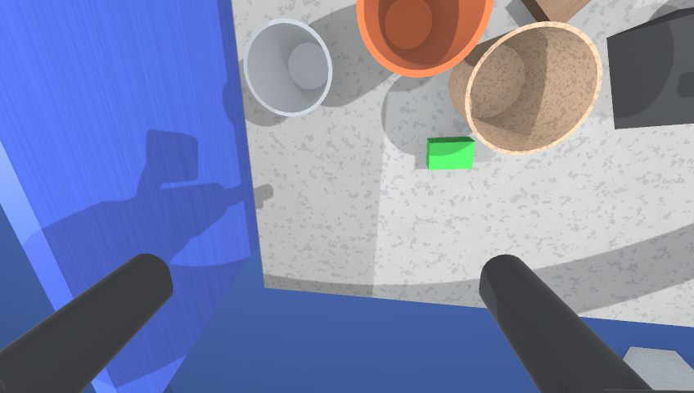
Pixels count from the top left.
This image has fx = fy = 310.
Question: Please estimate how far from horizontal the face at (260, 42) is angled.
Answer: 82°.

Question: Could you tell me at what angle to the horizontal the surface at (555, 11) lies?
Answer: 0°.

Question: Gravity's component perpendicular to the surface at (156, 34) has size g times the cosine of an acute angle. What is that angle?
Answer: 90°.

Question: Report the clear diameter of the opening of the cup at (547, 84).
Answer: 8.2 centimetres.

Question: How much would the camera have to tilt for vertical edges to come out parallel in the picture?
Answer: 64°.

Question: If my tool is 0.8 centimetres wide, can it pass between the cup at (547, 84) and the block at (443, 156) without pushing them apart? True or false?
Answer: True.

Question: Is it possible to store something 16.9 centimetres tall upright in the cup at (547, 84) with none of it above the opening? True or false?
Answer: False.

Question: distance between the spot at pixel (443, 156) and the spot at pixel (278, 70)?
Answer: 18.3 centimetres.

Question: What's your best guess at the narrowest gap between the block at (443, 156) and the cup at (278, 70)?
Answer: 11.5 centimetres.

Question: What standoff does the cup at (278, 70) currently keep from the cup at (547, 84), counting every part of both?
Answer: 9.8 centimetres.

